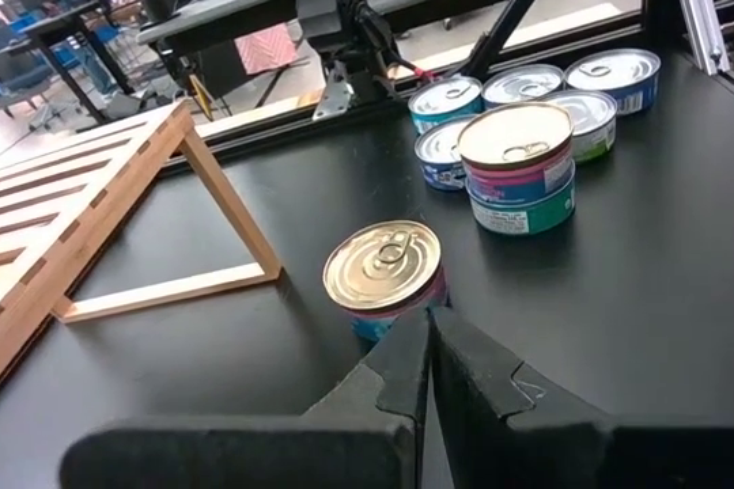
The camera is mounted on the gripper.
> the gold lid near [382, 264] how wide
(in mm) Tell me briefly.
About 85 mm.
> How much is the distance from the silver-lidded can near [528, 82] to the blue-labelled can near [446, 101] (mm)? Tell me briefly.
89 mm
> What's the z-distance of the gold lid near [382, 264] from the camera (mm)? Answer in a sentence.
I'd estimate 312 mm.
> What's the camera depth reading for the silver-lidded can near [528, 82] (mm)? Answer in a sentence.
The silver-lidded can near [528, 82] sits about 472 mm away.
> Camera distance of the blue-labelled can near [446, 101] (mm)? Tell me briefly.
Depth: 498 mm.
